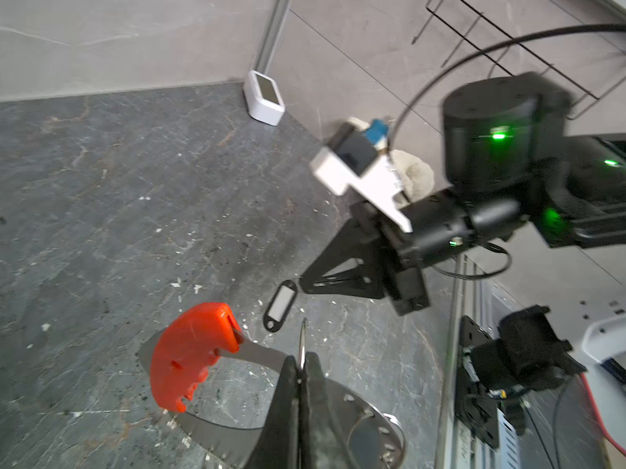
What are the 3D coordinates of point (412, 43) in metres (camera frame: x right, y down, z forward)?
(0.215, -0.389, 0.565)

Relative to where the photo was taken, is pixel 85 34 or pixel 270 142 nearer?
pixel 85 34

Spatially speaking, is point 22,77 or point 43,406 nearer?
point 43,406

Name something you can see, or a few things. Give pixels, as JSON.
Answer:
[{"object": "keyring", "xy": [211, 430]}, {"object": "red plastic segment", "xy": [188, 357]}]

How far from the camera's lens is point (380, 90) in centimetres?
63.6

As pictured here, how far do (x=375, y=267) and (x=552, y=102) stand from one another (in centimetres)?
16.0

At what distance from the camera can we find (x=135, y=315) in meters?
0.269

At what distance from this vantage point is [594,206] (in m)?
0.203

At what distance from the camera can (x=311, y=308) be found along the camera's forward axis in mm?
382

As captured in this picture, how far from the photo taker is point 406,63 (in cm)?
58.6

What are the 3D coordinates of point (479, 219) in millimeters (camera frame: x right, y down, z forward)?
(140, -12, 228)

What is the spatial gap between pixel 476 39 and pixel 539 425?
663 mm

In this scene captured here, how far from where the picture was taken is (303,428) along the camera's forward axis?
6.7 cm

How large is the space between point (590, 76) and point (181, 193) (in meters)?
0.723

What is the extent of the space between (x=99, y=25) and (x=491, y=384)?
2.605ft

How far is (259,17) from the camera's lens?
0.617m

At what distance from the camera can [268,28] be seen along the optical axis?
0.659m

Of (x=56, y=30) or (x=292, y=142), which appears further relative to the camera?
(x=292, y=142)
